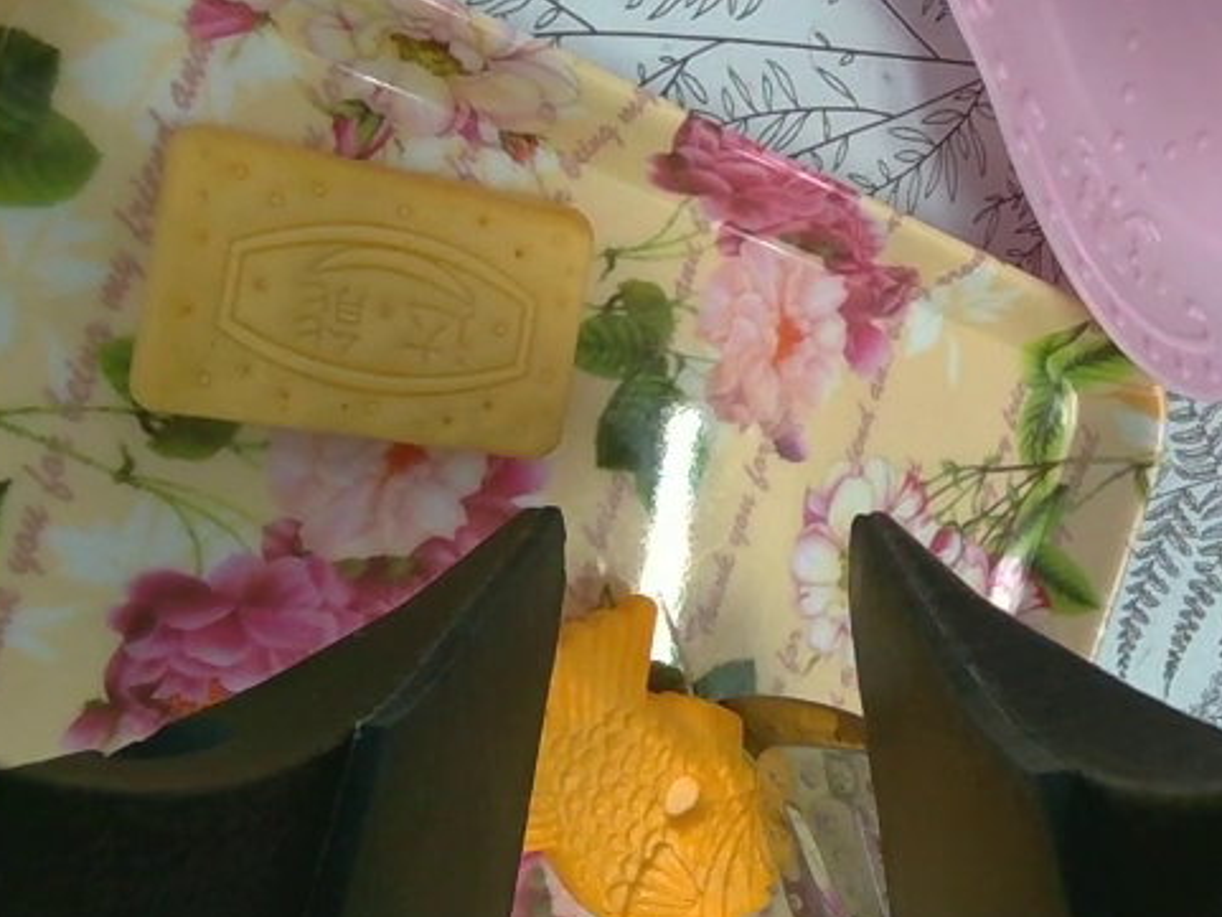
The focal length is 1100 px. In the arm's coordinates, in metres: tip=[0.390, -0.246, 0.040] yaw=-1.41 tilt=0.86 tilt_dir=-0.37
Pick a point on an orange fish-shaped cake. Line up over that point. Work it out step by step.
Orange fish-shaped cake: pixel (649, 826)
Where the gripper would land: (621, 490)
Offset right in the picture ~ -0.004 m
Offset up in the picture ~ -0.048 m
Picture right, in the arm's axes = (cos(yaw), sin(yaw)) = (cos(-1.41), sin(-1.41)) = (0.160, -0.987)
Picture up, in the arm's axes = (-sin(yaw), cos(yaw)) = (0.987, 0.160)
Move = offset right * picture right + offset up * picture up = -0.004 * (0.160, -0.987) + (-0.048) * (0.987, 0.160) = (-0.048, -0.004) m
New position = tip + move = (0.390, -0.246) + (-0.048, -0.004) = (0.342, -0.250) m
Length of the move = sqrt((-0.048)**2 + (-0.004)**2) = 0.048 m
Lined up to begin with (within 0.02 m)? 0.048 >= 0.02, so no
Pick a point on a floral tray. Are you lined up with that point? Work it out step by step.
Floral tray: pixel (3, 562)
Where the gripper would land: (621, 490)
Offset right in the picture ~ -0.082 m
Offset up in the picture ~ 0.000 m
Picture right, in the arm's axes = (cos(yaw), sin(yaw)) = (cos(-1.41), sin(-1.41)) = (0.160, -0.987)
Picture up, in the arm's axes = (-sin(yaw), cos(yaw)) = (0.987, 0.160)
Move = offset right * picture right + offset up * picture up = -0.082 * (0.160, -0.987) + 0.000 * (0.987, 0.160) = (-0.013, 0.081) m
New position = tip + move = (0.390, -0.246) + (-0.013, 0.081) = (0.377, -0.165) m
Length of the move = sqrt((-0.013)**2 + 0.081**2) = 0.082 m
Lined up (within 0.02 m)? 0.082 >= 0.02, so no
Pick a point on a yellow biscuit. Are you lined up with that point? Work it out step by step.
Yellow biscuit: pixel (364, 306)
Where the gripper would land: (621, 490)
Offset right in the picture ~ -0.040 m
Offset up in the picture ~ 0.031 m
Picture right, in the arm's axes = (cos(yaw), sin(yaw)) = (cos(-1.41), sin(-1.41)) = (0.160, -0.987)
Picture up, in the arm's axes = (-sin(yaw), cos(yaw)) = (0.987, 0.160)
Move = offset right * picture right + offset up * picture up = -0.040 * (0.160, -0.987) + 0.031 * (0.987, 0.160) = (0.024, 0.044) m
New position = tip + move = (0.390, -0.246) + (0.024, 0.044) = (0.414, -0.202) m
Length of the move = sqrt(0.024**2 + 0.044**2) = 0.050 m
Lined up (within 0.02 m)? 0.050 >= 0.02, so no
